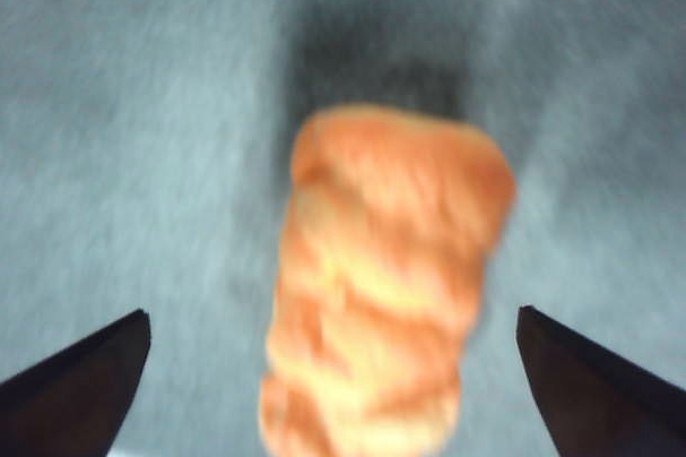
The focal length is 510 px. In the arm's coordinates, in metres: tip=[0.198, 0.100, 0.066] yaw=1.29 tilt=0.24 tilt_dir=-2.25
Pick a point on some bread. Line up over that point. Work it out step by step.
Bread: at (383, 289)
Going straight down, the gripper lands at: (339, 320)
Offset right in the image ≈ 0.011 m
Offset up in the image ≈ 0.009 m
Image right, in the arm's axes = (cos(yaw), sin(yaw)) = (cos(1.29), sin(1.29)) = (0.277, 0.961)
Image up, in the arm's axes = (-sin(yaw), cos(yaw)) = (-0.961, 0.277)
Move = offset right × image right + offset up × image up = 0.011 × (0.277, 0.961) + 0.009 × (-0.961, 0.277) = (-0.006, 0.013) m
Goal = tip + move = (0.198, 0.100) + (-0.006, 0.013) = (0.192, 0.113) m
Length of the move = √((-0.006)² + 0.013²) = 0.014 m
Already lined up (within 0.02 m)? 0.014 < 0.02, so yes
